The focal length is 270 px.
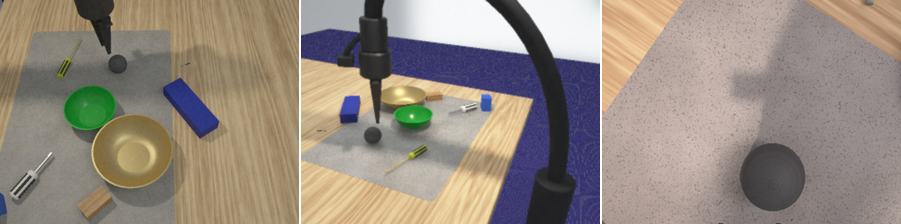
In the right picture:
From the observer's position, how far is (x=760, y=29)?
0.222 meters

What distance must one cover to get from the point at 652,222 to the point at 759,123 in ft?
0.386

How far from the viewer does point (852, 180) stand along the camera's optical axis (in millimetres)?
217

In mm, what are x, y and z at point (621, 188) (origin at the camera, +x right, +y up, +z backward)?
(-106, -62, -229)

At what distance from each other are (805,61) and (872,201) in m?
0.127

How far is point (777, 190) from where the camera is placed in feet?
0.572

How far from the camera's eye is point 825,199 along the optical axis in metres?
0.219

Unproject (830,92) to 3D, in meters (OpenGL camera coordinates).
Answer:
(0.066, 0.016, -0.219)

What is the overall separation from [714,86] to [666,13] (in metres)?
0.075

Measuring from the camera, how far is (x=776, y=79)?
221mm

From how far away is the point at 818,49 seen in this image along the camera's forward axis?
0.719 feet

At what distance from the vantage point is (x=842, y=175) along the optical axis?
218mm

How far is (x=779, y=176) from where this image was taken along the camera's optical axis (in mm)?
174

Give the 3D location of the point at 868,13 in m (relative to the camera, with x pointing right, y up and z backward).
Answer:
(0.099, 0.084, -0.217)

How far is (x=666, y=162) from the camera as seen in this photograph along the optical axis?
227 mm
